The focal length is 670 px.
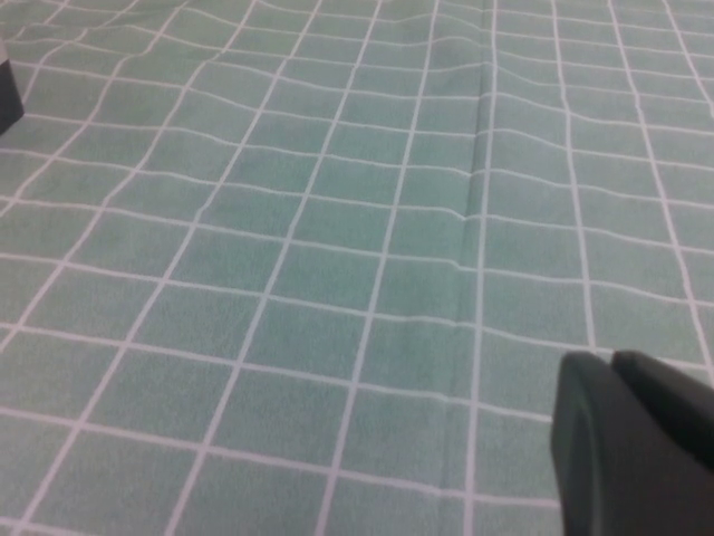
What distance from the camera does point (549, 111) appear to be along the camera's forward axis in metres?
0.430

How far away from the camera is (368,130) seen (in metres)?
0.407

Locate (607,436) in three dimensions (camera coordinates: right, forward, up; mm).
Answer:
(27, 72, -17)

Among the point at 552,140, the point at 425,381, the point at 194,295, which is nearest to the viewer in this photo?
the point at 425,381

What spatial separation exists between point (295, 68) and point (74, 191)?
7.16 inches

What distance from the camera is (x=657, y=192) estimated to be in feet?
1.209

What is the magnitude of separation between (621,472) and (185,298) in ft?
0.848

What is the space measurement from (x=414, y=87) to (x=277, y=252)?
0.615ft

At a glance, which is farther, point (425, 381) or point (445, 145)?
point (445, 145)

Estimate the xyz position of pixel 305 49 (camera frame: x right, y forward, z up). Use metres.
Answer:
(-0.031, 0.484, 0.162)

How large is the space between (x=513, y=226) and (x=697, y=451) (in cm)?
28.3

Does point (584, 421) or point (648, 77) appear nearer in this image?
point (584, 421)

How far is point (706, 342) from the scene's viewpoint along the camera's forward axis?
0.946 feet

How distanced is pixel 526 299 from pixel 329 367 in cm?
9.7

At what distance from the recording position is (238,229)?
333 mm

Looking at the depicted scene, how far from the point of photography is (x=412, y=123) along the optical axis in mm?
414

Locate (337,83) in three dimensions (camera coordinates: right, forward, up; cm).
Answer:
(-0.7, 44.9, 12.8)

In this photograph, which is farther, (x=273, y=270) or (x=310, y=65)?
(x=310, y=65)

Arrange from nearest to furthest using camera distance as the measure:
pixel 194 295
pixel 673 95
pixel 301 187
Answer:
pixel 194 295 → pixel 301 187 → pixel 673 95

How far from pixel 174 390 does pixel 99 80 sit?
258 mm

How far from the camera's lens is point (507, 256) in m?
0.325

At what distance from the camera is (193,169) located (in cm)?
37.0

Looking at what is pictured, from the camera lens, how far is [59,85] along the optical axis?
427 mm
